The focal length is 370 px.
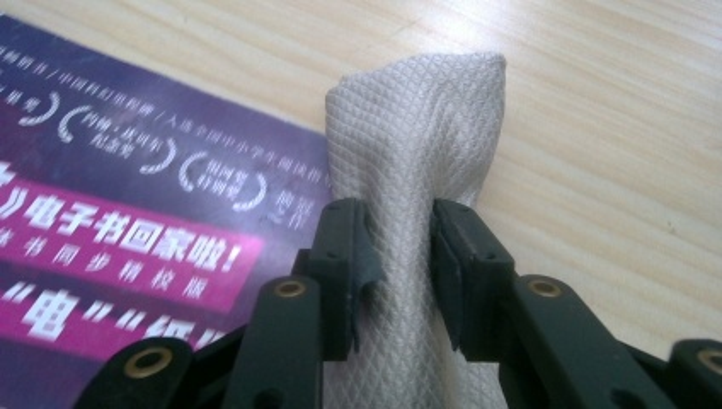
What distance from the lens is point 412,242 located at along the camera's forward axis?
0.273ft

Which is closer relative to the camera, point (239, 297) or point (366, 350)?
point (366, 350)

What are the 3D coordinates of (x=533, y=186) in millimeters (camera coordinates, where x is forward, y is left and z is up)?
(138, -65, 7)

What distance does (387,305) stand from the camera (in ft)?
0.26

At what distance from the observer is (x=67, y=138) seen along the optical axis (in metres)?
0.12

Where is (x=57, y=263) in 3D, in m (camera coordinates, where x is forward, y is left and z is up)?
(0.108, 0.089, -0.017)

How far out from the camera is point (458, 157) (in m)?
0.10

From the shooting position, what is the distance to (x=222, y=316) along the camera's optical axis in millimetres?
108

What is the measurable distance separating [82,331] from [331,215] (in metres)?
0.08

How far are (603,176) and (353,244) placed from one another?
0.12 m

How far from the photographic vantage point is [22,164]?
119mm

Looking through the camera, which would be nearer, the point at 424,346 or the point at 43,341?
the point at 424,346

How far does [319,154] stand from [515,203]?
74mm

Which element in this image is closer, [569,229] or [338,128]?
[338,128]

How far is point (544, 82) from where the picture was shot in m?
0.16

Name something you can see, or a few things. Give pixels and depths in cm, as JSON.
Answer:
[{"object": "bunched grey-white cloth", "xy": [418, 144], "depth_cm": 9.0}]

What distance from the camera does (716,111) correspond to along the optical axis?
0.528 feet

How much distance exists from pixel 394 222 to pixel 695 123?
0.523 feet
